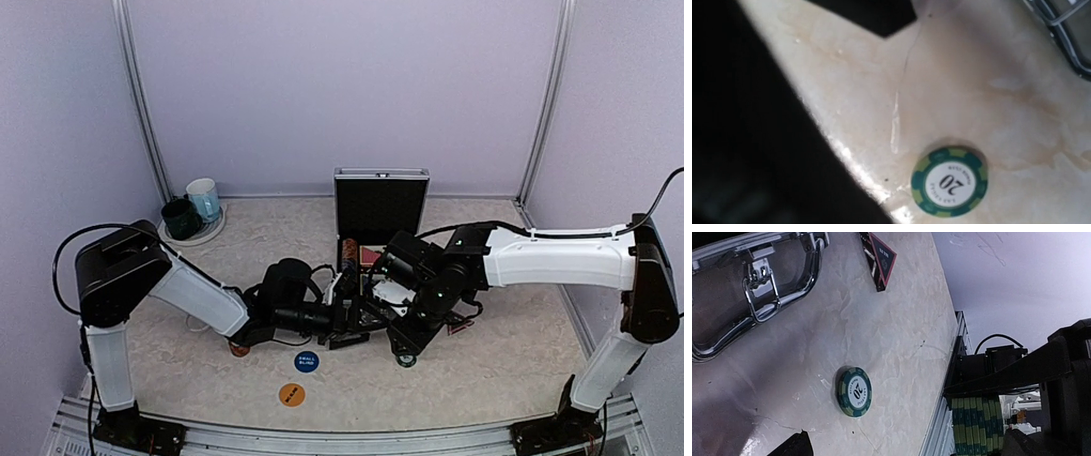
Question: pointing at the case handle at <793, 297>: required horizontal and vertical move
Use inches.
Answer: 2.6 inches to the left, 1.9 inches up

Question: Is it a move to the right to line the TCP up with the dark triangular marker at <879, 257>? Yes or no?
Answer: No

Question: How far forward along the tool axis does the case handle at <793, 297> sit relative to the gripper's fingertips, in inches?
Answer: 2.5 inches

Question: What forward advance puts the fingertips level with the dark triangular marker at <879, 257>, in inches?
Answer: 7.2 inches

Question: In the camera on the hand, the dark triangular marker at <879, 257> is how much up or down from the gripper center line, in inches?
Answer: 2.1 inches up

